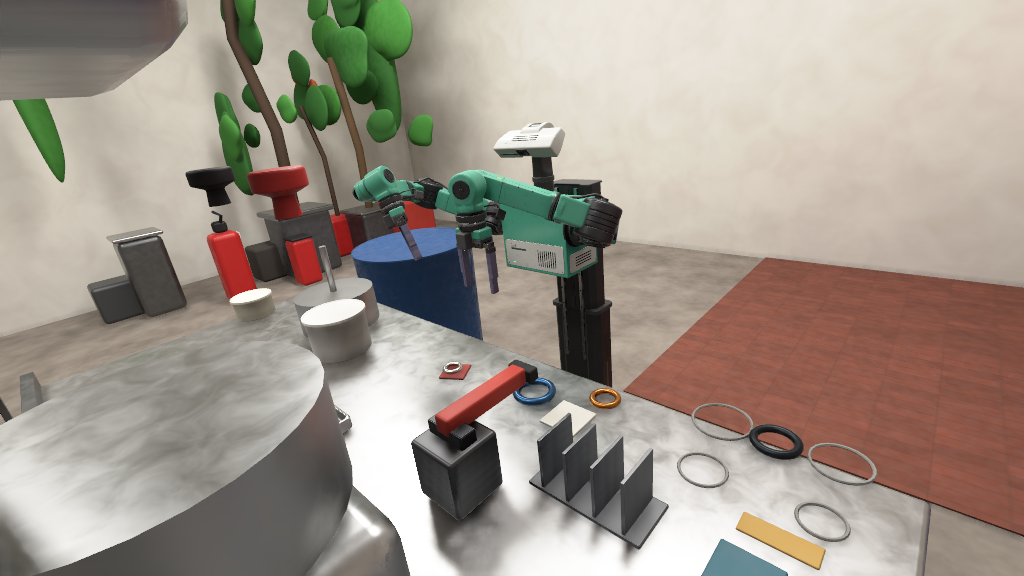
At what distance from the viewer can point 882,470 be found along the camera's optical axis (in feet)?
6.100

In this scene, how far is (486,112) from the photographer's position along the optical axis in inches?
237.25

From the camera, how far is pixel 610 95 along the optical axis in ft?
15.672

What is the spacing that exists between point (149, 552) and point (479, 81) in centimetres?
626.6

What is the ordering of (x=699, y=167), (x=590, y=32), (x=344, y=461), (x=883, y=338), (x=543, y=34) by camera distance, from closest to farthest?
(x=344, y=461), (x=883, y=338), (x=699, y=167), (x=590, y=32), (x=543, y=34)

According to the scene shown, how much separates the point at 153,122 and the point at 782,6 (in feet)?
20.551

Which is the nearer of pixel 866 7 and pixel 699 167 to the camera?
pixel 866 7

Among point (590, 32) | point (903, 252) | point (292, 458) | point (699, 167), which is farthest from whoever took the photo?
point (590, 32)

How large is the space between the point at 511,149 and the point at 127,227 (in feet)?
18.562

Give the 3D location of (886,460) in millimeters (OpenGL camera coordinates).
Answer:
(1566, -721, -1905)

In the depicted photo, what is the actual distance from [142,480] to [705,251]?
483.5 centimetres

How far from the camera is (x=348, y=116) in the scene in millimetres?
5295

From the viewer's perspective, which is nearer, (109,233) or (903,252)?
(903,252)

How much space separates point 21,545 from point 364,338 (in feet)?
3.279

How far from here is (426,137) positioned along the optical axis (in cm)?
524.5

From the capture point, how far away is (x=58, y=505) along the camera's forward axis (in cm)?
41.5

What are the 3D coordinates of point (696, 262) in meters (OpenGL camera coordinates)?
(1.770, 0.245, -4.369)

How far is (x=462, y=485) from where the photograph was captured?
0.748 m

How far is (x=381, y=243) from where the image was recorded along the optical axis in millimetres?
2851

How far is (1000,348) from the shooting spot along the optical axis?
255.1 cm

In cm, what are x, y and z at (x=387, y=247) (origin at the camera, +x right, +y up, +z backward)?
(-74.9, 24.4, -274.2)

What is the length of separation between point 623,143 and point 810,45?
1771 millimetres

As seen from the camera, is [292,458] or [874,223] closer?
[292,458]
